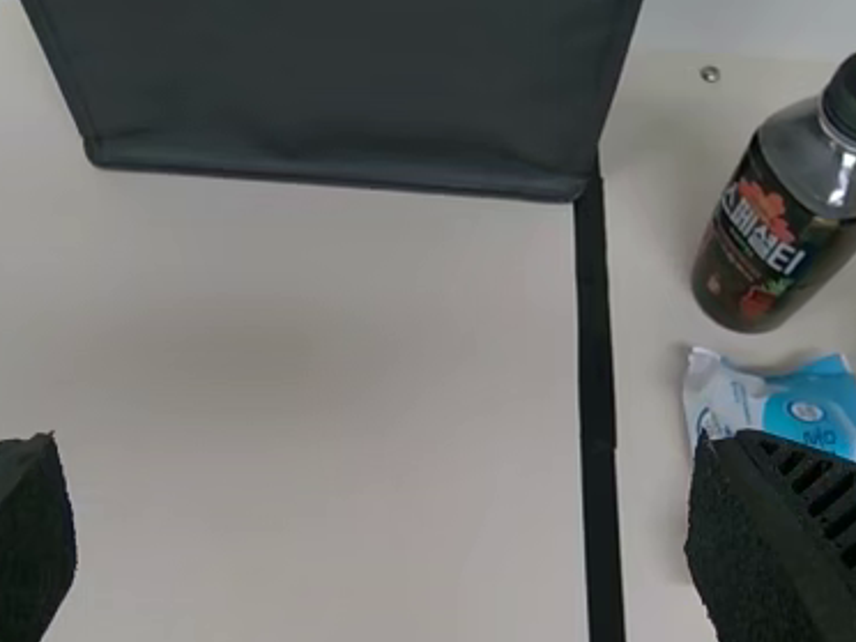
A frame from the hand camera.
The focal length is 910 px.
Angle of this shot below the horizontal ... 60°
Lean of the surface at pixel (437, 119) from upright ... 1°
